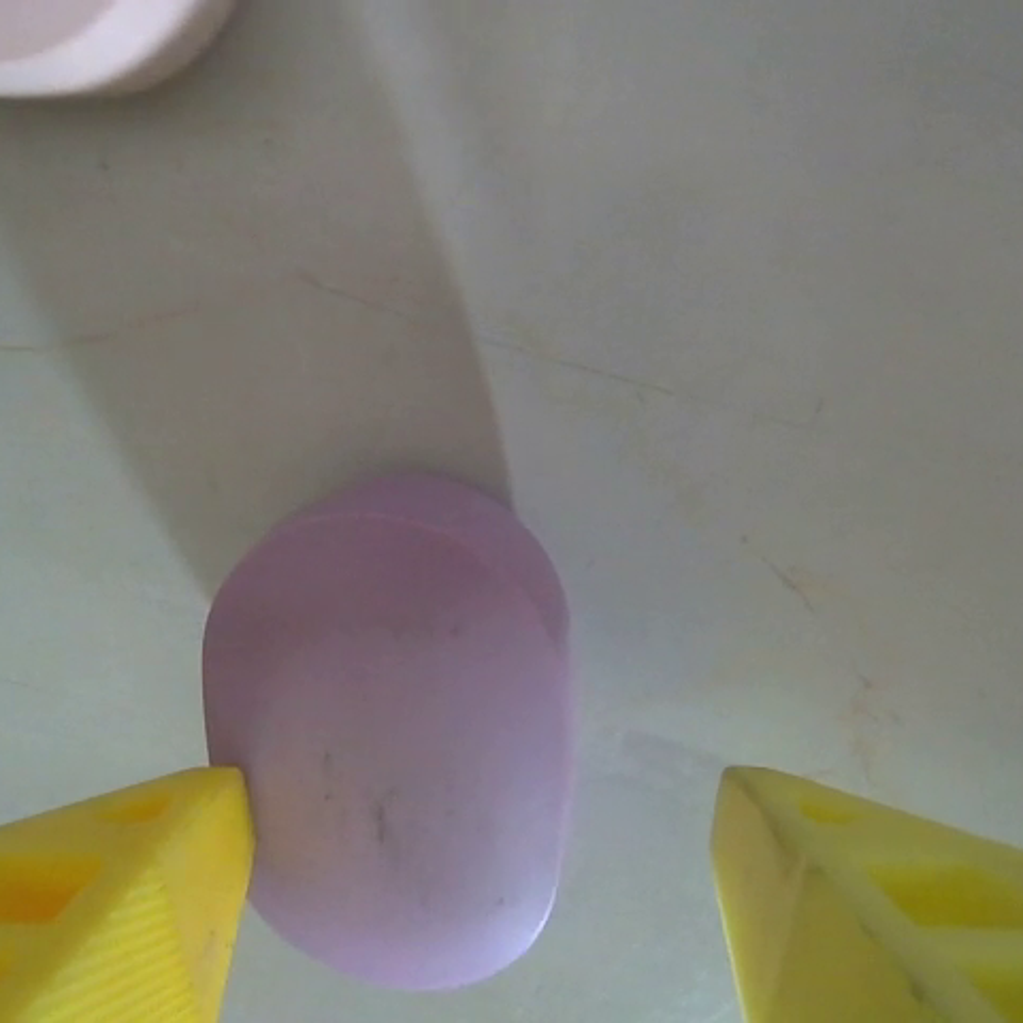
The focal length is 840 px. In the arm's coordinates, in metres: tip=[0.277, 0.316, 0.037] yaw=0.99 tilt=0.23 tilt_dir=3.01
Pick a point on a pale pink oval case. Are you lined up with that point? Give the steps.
Pale pink oval case: at (386, 659)
Going straight down, the gripper lands at: (483, 810)
Error right in the picture ≈ -0.010 m
Error up in the picture ≈ 0.020 m
Picture right, in the arm's axes = (cos(yaw), sin(yaw)) = (cos(0.99), sin(0.99)) = (0.549, 0.836)
Picture up, in the arm's axes = (-sin(yaw), cos(yaw)) = (-0.836, 0.549)
Move = error right × picture right + error up × picture up = -0.010 × (0.549, 0.836) + 0.020 × (-0.836, 0.549) = (-0.022, 0.003) m
New position = tip + move = (0.277, 0.316) + (-0.022, 0.003) = (0.255, 0.319) m
Distance to move = √((-0.022)² + 0.003²) = 0.022 m
Lined up (within 0.02 m)? 0.022 ≥ 0.02, so no
